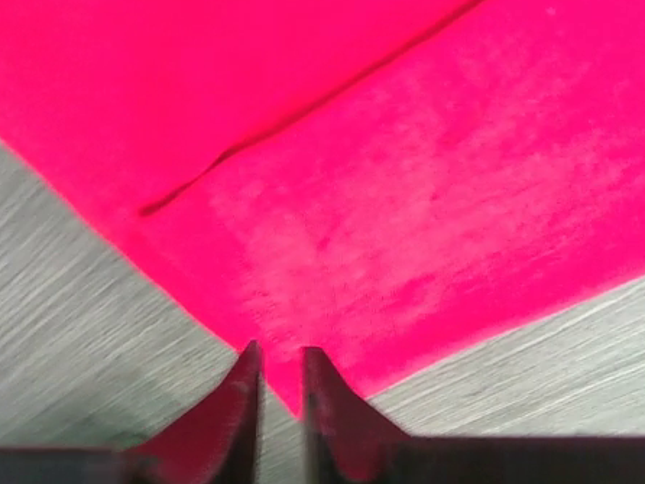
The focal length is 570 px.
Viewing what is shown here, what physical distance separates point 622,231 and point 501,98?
6.5 centimetres

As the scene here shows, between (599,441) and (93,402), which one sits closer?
(599,441)

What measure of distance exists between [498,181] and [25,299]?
19.6 centimetres

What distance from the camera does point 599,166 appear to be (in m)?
0.185

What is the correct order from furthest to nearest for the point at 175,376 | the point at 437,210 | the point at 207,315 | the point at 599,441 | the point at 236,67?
the point at 175,376
the point at 207,315
the point at 437,210
the point at 236,67
the point at 599,441

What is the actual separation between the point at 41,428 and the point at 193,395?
0.092m

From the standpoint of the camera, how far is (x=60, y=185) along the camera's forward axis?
204mm

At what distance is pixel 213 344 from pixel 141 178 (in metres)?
0.081

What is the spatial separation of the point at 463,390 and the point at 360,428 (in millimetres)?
172

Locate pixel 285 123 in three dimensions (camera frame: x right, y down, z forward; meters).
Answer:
(-0.012, -0.038, 0.185)

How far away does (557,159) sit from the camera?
18.5 cm

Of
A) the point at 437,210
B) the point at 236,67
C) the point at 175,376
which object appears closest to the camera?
the point at 236,67

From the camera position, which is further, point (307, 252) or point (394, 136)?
point (307, 252)

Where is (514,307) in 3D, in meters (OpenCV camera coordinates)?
(0.072, 0.025, 0.216)

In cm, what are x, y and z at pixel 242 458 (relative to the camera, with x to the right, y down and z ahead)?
(-1.2, 3.1, 8.0)

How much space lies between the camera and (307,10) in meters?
0.167

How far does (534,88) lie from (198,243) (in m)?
0.124

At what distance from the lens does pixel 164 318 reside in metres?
0.236

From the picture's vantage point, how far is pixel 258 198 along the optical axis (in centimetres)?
20.1

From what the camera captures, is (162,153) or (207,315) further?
(207,315)

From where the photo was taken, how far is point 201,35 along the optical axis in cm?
17.2

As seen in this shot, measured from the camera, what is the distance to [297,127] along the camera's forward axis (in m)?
0.186

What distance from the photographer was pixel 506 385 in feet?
0.792
